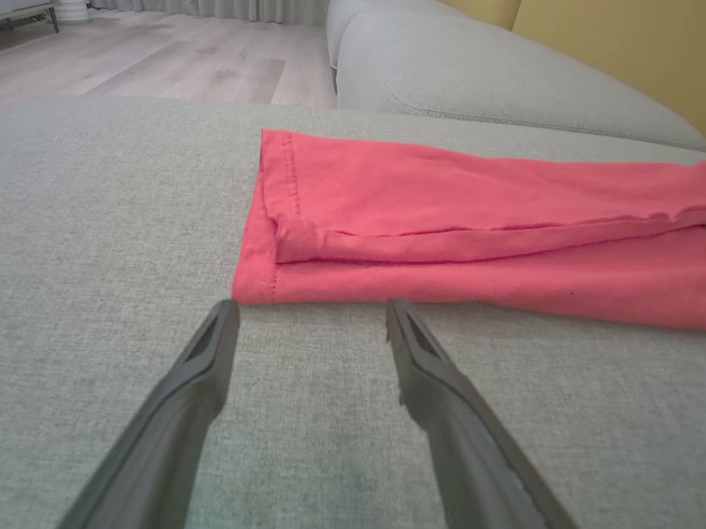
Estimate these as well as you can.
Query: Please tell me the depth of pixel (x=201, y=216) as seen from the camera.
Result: 187 millimeters
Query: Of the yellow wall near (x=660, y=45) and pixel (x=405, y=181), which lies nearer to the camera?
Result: Pixel (x=405, y=181)
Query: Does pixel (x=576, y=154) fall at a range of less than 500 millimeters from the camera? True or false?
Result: True
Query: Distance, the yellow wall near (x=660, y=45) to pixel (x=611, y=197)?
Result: 839 millimeters
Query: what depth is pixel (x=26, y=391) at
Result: 110 millimeters
